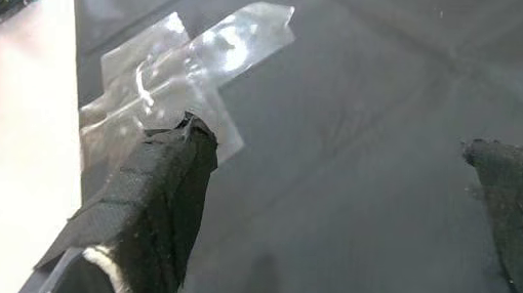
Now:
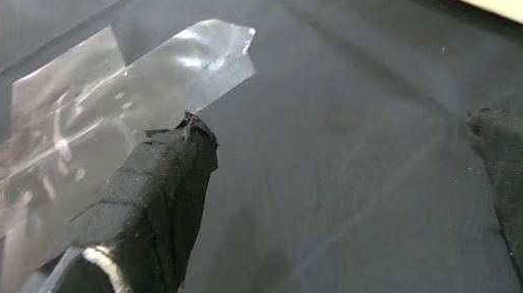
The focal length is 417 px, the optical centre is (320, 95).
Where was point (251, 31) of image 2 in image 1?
[292, 8]
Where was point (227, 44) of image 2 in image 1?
[270, 21]
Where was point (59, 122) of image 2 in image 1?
[141, 81]
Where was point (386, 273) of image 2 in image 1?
[389, 158]
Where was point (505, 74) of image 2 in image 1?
[486, 29]
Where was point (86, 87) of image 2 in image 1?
[160, 56]
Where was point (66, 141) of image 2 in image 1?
[148, 93]
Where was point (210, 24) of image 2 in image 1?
[257, 6]
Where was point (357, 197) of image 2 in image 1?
[371, 114]
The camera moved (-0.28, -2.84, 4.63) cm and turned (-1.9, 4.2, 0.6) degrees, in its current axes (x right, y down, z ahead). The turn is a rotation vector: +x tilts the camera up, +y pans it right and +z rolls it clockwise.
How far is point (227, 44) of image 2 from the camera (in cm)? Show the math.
Same point in image 1: (270, 21)
Lens distortion: small
Corrected for the turn = (270, 21) rotated by (1.9, -4.2, -0.6) degrees = (237, 6)
Parallax in y = 6 - 44 = -38 px
Pixels from centre = 6 - 95 = -89 px
Depth = (focal length * move down - pixels from centre * move ahead) / parallax = (417 * (-2.84) - (-89) * 4.63) / (-38) = (-1184.28 - (-412.07)) / (-38) = -772.21 / (-38) = 20.3 cm
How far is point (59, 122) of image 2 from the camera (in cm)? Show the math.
Same point in image 1: (141, 81)
Lens distortion: small
Corrected for the turn = (141, 81) rotated by (1.9, -4.2, -0.6) degrees = (103, 68)
Parallax in y = 68 - 122 = -54 px
Pixels from centre = 68 - 95 = -27 px
Depth = (focal length * move down - pixels from centre * move ahead) / parallax = (417 * (-2.84) - (-27) * 4.63) / (-54) = (-1184.28 - (-125.01)) / (-54) = -1059.27 / (-54) = 19.6 cm
